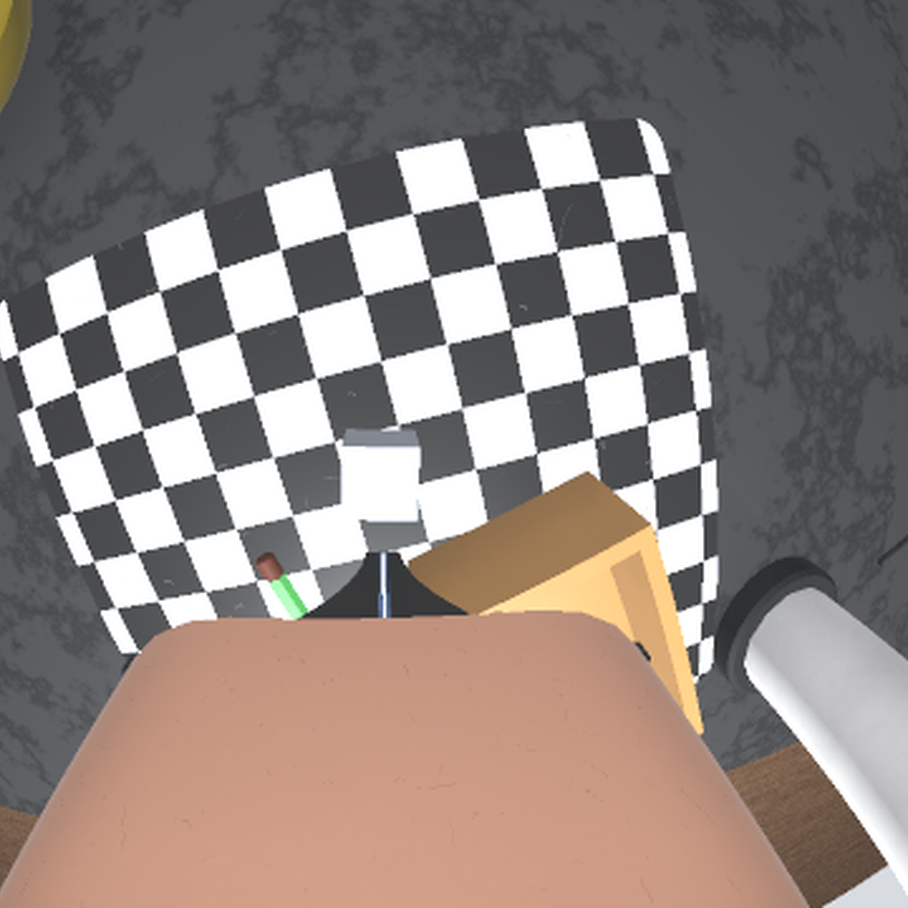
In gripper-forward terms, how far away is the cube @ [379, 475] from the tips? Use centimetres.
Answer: The cube @ [379, 475] is 6.9 centimetres ahead.
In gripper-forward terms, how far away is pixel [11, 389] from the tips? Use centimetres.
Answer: Pixel [11, 389] is 9.9 centimetres ahead.
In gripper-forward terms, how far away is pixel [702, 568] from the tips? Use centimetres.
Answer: Pixel [702, 568] is 9.7 centimetres ahead.
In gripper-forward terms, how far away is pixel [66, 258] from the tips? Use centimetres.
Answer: Pixel [66, 258] is 9.9 centimetres ahead.
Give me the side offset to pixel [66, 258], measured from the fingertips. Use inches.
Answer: About 5.7 inches to the left.
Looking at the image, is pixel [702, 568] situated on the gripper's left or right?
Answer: My answer: right.
